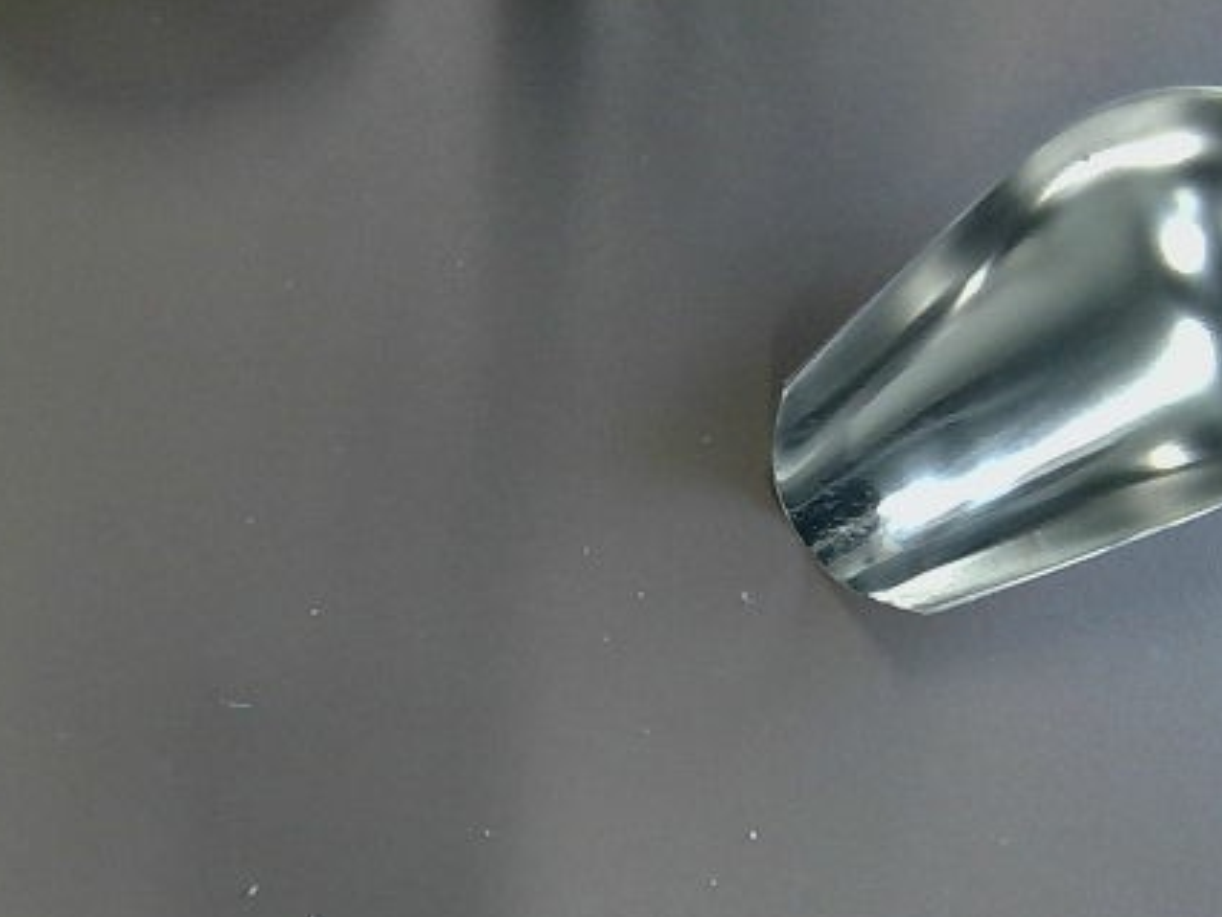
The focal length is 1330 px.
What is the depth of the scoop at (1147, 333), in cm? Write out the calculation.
Actual span ≈ 9.7 cm
Edges: (1061, 133), (1221, 505)
Span in the image = √((1221 - 1061)² + (505 - 133)²) = 405 px
Distance = focal length · actual span / span in the image = 1330 · 9.7 / 405 = 31.9 cm
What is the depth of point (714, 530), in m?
0.349
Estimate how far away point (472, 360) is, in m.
0.353
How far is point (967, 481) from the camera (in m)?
0.327
